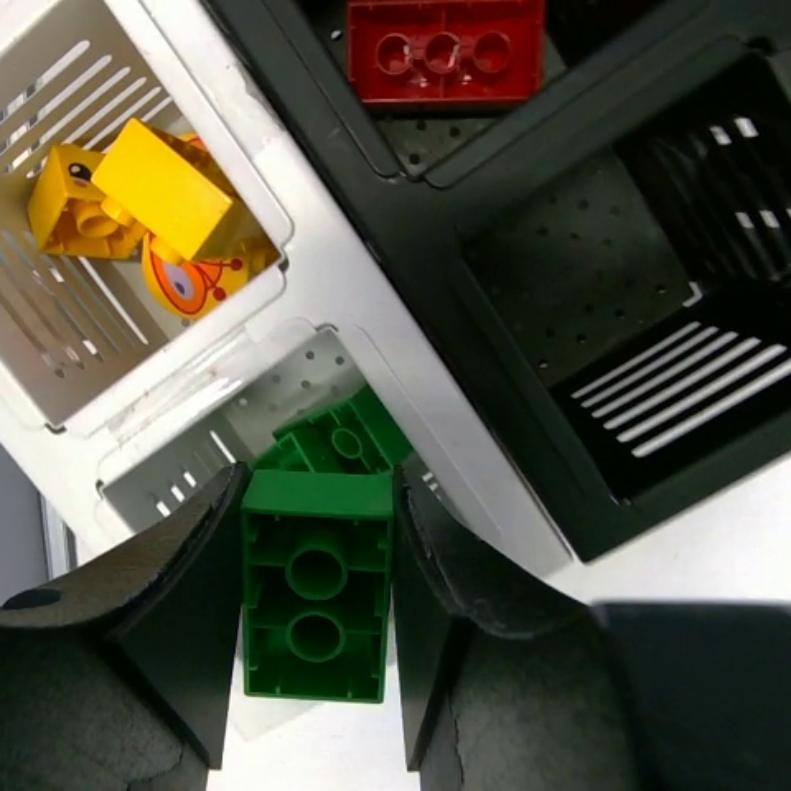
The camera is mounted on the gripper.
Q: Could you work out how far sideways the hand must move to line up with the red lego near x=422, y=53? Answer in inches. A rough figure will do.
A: 1 in right or so.
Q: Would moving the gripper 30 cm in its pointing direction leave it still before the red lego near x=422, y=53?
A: No.
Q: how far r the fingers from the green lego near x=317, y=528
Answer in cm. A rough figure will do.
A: 2 cm from the fingertips.
